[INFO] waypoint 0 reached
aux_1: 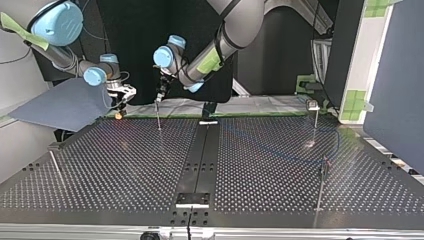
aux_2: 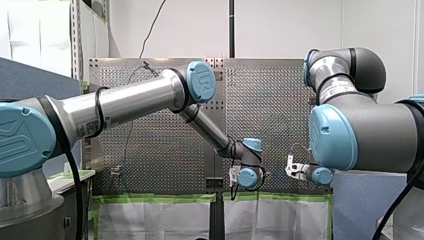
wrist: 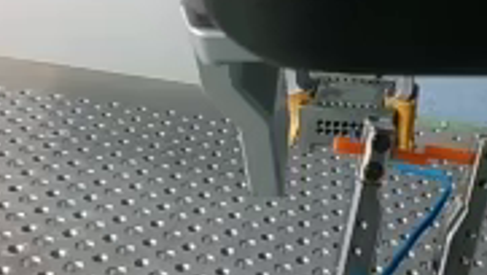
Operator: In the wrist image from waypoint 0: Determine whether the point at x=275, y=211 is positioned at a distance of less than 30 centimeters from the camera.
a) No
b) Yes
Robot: a)
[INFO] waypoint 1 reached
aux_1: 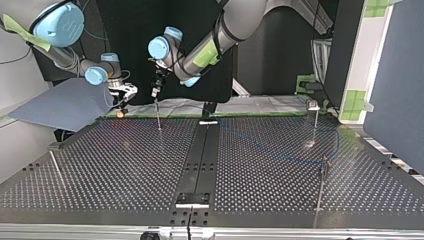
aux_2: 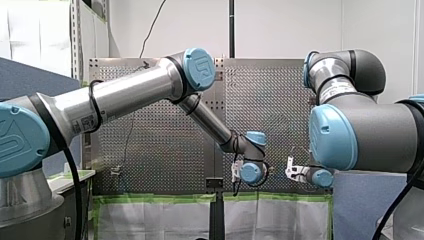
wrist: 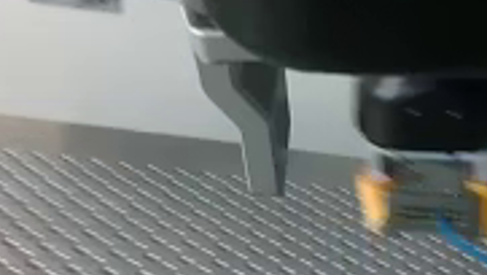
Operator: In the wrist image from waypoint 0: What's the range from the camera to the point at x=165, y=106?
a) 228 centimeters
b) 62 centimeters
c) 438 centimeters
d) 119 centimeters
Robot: b)
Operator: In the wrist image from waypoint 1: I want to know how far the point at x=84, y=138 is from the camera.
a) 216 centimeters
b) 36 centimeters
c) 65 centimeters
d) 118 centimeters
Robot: c)
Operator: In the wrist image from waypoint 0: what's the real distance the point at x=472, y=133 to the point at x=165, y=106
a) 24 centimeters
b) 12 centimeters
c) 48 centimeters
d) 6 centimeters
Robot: a)
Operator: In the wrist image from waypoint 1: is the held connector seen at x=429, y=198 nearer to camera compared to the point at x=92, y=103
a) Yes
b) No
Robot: a)
